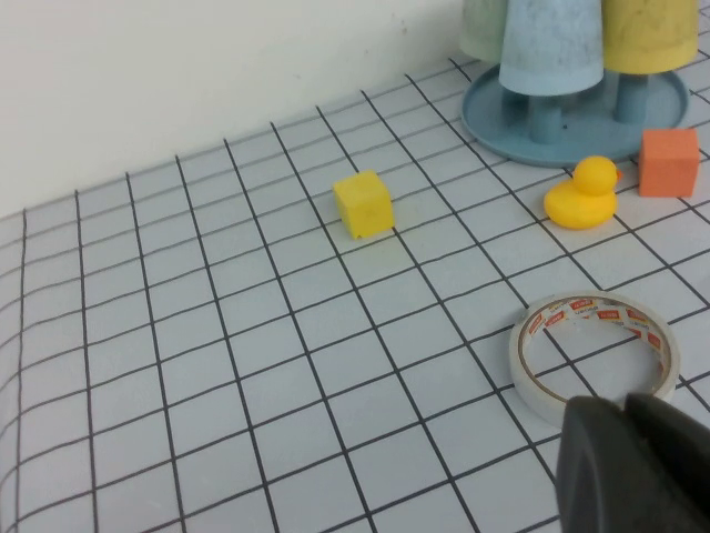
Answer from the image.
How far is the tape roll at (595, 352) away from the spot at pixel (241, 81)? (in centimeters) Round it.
40 cm
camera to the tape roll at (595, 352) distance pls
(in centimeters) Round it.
41 cm
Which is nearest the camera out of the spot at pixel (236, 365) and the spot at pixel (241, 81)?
the spot at pixel (236, 365)
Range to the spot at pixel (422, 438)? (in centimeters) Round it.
38 cm
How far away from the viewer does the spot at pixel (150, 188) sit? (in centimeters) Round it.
61 cm
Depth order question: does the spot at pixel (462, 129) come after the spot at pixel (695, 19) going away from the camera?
yes
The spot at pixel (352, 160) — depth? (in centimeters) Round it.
59 cm
